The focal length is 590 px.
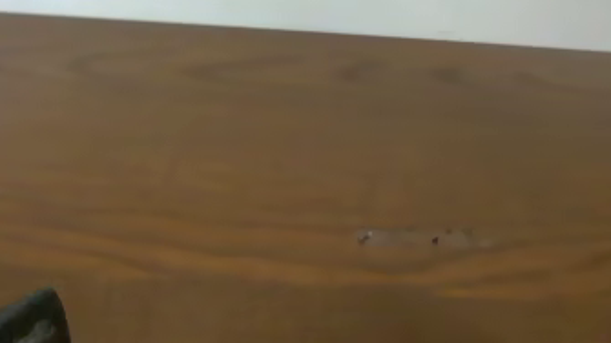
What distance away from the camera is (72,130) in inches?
17.63

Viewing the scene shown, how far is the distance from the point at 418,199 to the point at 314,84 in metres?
0.17

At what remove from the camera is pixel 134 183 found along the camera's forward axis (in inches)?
15.69

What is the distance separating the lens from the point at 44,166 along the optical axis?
1.351 ft

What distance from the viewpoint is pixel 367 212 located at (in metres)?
0.38

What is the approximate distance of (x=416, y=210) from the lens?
1.250 ft

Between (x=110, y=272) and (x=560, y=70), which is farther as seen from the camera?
(x=560, y=70)

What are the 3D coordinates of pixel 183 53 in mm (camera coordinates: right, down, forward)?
(-113, -110, 557)

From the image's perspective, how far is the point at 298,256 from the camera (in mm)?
347

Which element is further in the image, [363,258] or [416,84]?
[416,84]

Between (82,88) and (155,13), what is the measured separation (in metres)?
0.15

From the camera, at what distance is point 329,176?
411 millimetres

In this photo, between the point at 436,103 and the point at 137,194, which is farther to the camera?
the point at 436,103

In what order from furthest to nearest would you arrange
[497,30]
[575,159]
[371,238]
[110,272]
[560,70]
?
[497,30], [560,70], [575,159], [371,238], [110,272]

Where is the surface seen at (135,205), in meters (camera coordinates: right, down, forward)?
(-0.105, 0.020, 0.381)

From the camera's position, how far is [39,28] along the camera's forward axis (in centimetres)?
59.6

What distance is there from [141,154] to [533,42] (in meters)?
0.41

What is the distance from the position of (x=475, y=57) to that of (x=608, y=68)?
0.13 metres

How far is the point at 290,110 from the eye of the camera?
0.48m

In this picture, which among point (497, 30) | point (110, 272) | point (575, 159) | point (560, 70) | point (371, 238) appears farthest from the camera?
point (497, 30)

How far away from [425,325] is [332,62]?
1.007 ft

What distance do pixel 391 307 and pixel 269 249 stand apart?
0.08 meters

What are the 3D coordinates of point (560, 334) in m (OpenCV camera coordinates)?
(0.133, 0.085, 0.302)
